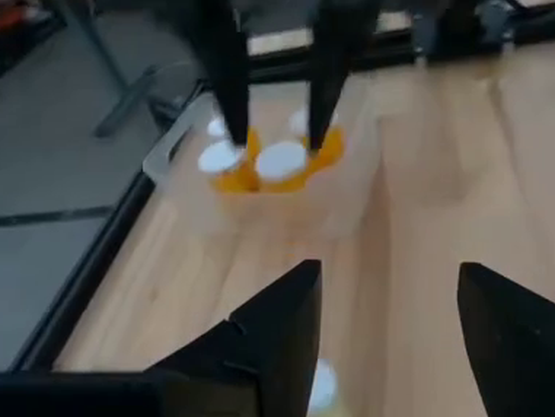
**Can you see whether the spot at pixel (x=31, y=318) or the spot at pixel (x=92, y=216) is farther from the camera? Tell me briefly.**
The spot at pixel (x=92, y=216), I'd say.

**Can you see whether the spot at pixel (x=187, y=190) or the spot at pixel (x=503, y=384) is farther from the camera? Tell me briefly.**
The spot at pixel (x=187, y=190), I'd say.

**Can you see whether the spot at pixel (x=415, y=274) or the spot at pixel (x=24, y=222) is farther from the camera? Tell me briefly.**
The spot at pixel (x=24, y=222), I'd say.

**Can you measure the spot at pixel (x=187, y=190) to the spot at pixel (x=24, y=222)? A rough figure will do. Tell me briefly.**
Straight line: 220 cm.

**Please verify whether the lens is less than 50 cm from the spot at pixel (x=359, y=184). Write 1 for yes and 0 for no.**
1

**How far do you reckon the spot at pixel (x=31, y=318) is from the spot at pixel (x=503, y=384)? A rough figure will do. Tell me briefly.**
About 201 cm apart.

